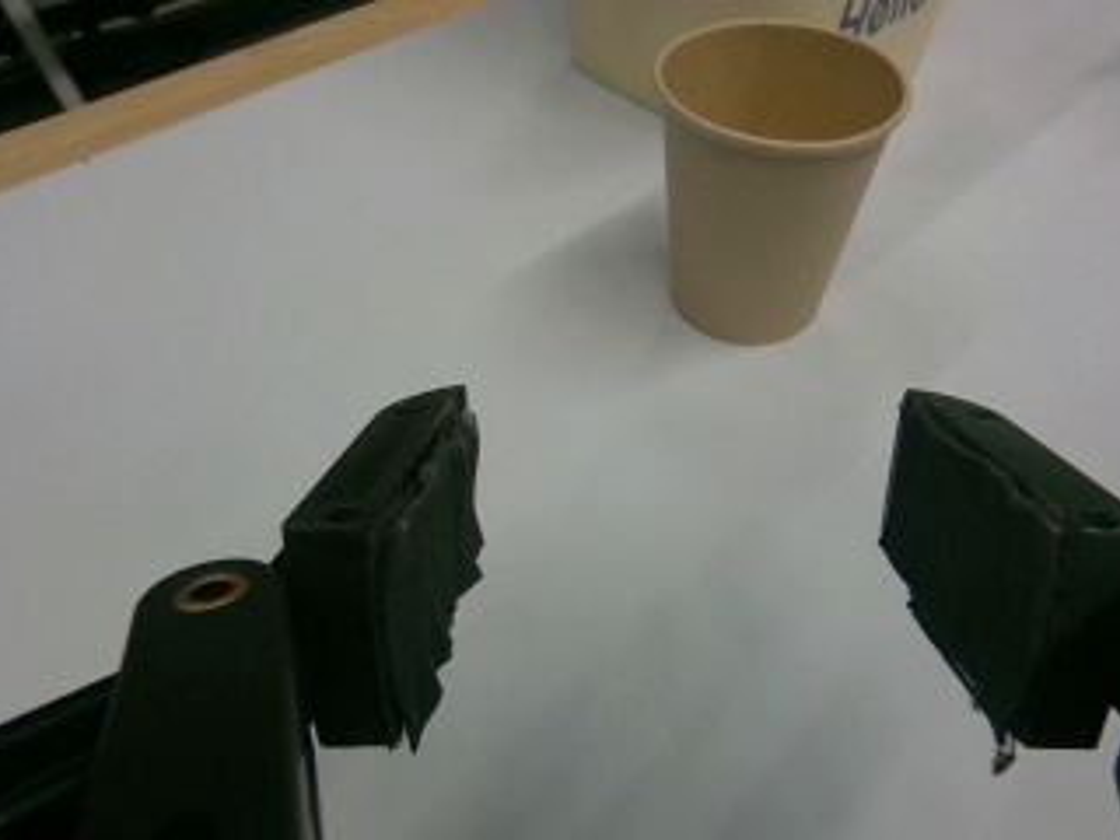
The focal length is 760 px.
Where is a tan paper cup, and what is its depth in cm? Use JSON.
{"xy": [785, 96], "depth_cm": 25.3}
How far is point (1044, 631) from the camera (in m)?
0.072
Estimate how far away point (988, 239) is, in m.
0.300
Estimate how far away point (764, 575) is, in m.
0.205
